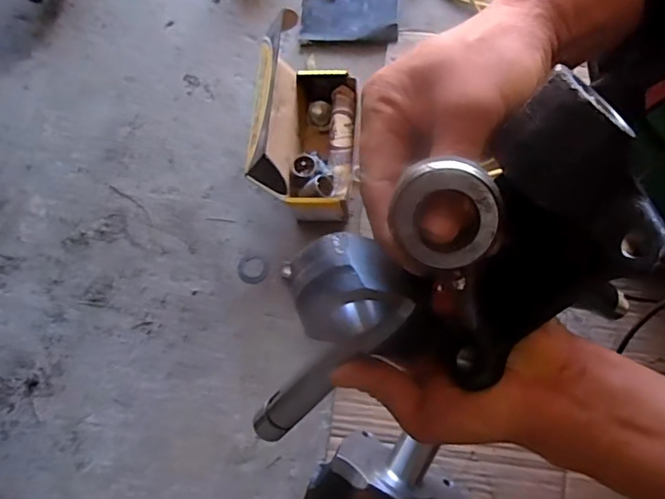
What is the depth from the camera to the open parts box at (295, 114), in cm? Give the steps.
Edge pixels: (294, 10), (273, 196)
Actual size across the view ≈ 21.8 cm
Apparent size = √((294 − 273)² + (196 − 10)²) = 187 px
Focal length ≈ 530 px
Distance = focal length × actual size ÷ apparent size = 530 × 21.8 ÷ 187 = 61.8 cm
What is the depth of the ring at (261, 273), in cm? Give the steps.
Edge pixels: (237, 269), (269, 269)
Actual size across the view ≈ 4.0 cm
Apparent size = 269 − 237 = 32 px
Distance = focal length × actual size ÷ apparent size = 530 × 4.0 ÷ 32 = 66.2 cm
